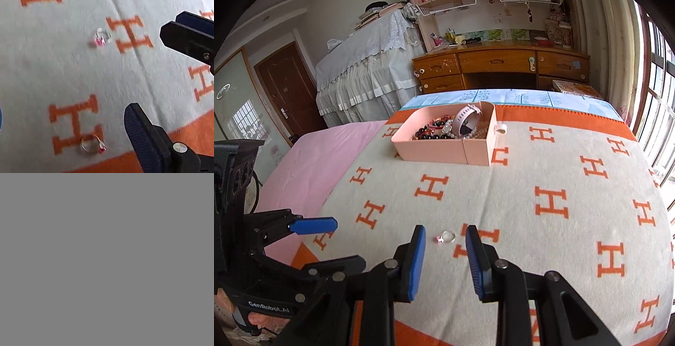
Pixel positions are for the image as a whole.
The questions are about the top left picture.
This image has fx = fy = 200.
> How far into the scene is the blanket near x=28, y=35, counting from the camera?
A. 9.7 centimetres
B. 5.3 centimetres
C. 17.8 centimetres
C.
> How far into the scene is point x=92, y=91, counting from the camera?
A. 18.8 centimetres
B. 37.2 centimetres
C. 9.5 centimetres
A.
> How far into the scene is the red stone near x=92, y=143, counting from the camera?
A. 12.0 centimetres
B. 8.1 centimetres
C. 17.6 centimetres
C.
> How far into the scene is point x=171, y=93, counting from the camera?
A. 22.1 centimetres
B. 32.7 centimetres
A.
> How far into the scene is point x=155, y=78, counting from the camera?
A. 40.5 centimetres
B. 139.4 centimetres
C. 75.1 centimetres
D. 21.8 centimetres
D.
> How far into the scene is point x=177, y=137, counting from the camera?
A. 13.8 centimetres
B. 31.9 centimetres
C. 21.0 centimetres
C.
